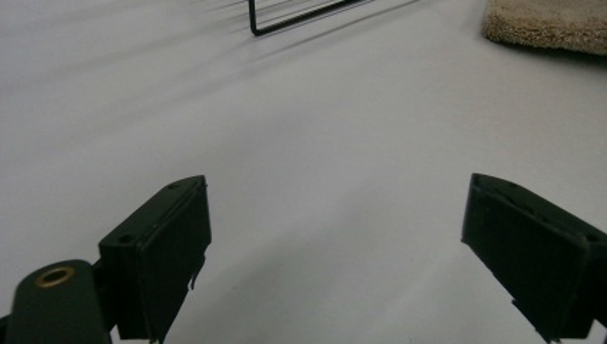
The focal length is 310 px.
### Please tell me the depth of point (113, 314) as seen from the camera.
0.063 metres

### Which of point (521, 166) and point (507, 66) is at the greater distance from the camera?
point (507, 66)

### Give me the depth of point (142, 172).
0.157 metres

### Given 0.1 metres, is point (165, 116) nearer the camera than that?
no

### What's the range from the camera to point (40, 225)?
0.137 metres

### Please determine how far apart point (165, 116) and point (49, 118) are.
0.063 metres

